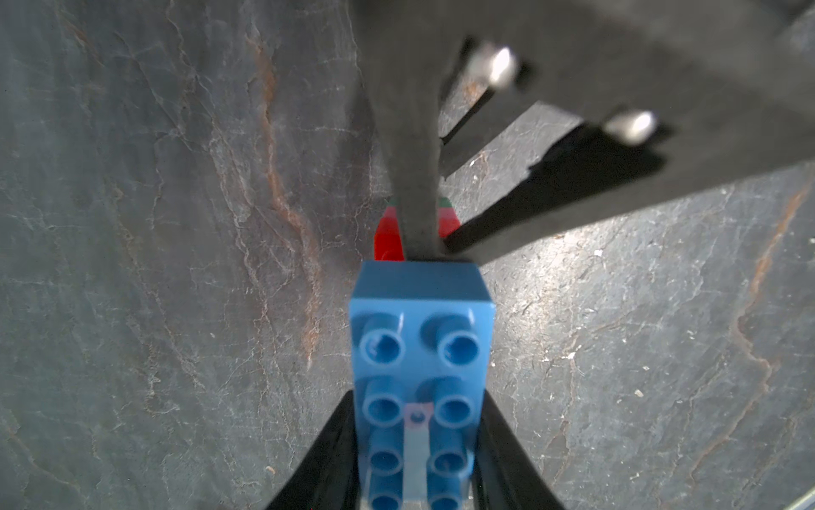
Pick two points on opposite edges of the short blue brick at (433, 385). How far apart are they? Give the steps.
True size ~ 3.1 cm
Edge pixels: (354, 385), (484, 385)
Size in pixels = 484 - 354 = 130 px
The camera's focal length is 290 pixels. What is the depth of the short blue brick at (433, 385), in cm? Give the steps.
Distance = focal length * true size / size in pixels = 290 * 3.1 / 130 = 6.9 cm
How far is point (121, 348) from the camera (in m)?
0.195
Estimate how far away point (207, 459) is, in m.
0.228
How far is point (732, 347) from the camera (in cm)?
17.1
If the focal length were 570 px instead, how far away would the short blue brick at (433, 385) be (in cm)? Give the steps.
Distance = focal length * true size / size in pixels = 570 * 3.1 / 130 = 13.6 cm
